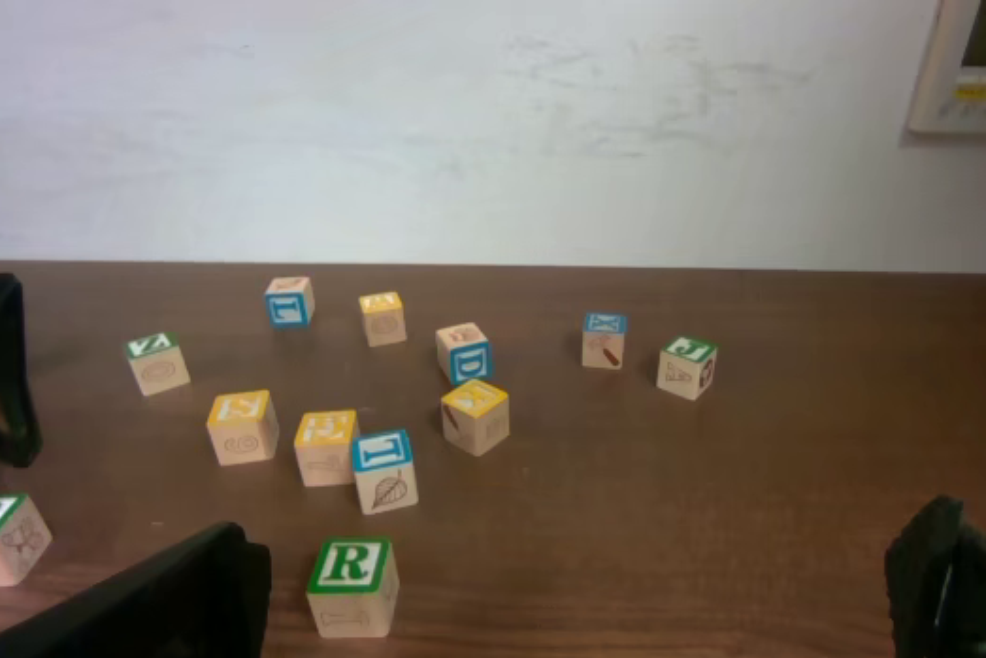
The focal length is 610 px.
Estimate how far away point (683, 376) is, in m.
0.423
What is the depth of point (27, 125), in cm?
56.0
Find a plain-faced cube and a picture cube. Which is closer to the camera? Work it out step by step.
Plain-faced cube: at (692, 355), depth ~ 42.0 cm
Picture cube: at (474, 406), depth ~ 36.5 cm
Depths: 36.5 < 42.0
Closer to the camera: picture cube
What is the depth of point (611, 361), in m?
0.456
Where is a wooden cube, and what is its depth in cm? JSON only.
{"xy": [0, 534], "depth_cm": 27.9}
